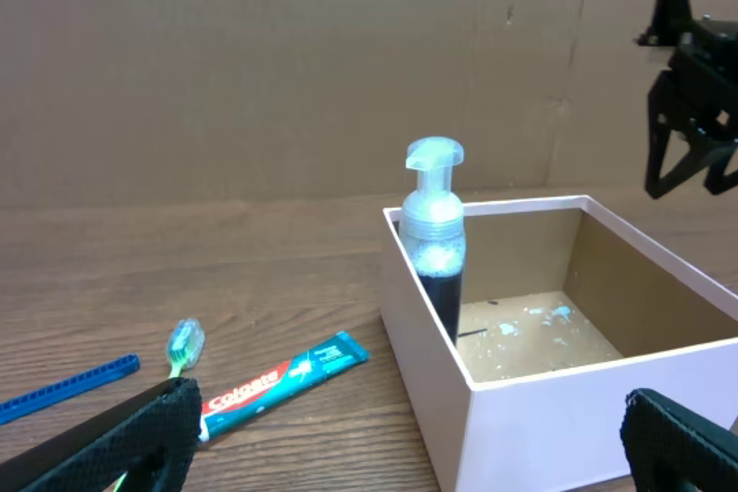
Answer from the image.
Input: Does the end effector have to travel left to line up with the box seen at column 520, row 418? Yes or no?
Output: No.
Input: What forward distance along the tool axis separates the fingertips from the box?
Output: 8.2 cm more.
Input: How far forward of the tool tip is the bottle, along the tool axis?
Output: Close to 19.1 cm.
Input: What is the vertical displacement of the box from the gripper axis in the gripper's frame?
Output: Offset is 9.3 cm down.
